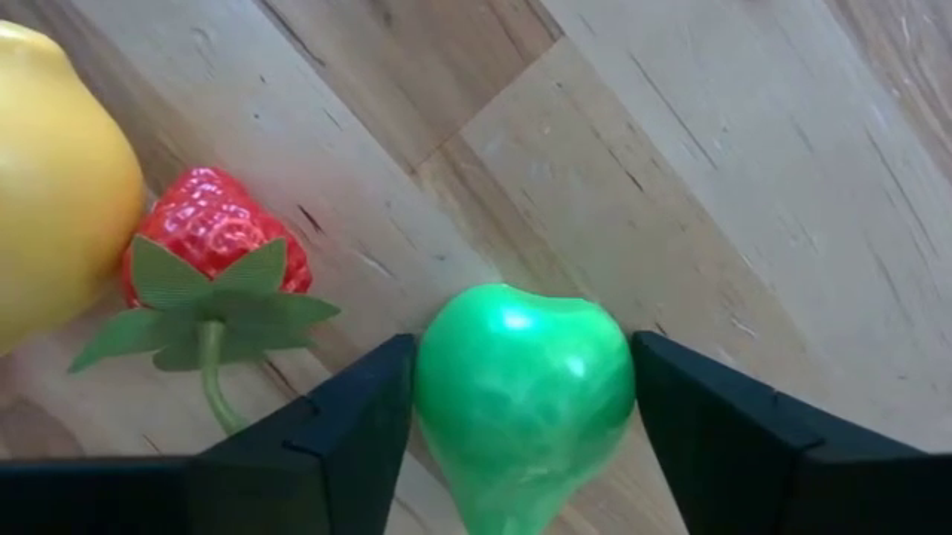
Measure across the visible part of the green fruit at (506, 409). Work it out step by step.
True span: about 4.2 cm
Edges: (417, 409), (631, 409)
Span in pixels = 631 - 417 = 214 px
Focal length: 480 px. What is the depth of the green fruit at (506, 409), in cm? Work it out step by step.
Depth = focal length * true span / span in pixels = 480 * 4.2 / 214 = 9.4 cm
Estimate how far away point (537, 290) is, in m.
0.10
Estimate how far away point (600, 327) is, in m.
0.10
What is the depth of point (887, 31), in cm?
9.2
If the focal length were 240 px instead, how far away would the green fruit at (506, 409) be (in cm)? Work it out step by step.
Depth = focal length * true span / span in pixels = 240 * 4.2 / 214 = 4.7 cm
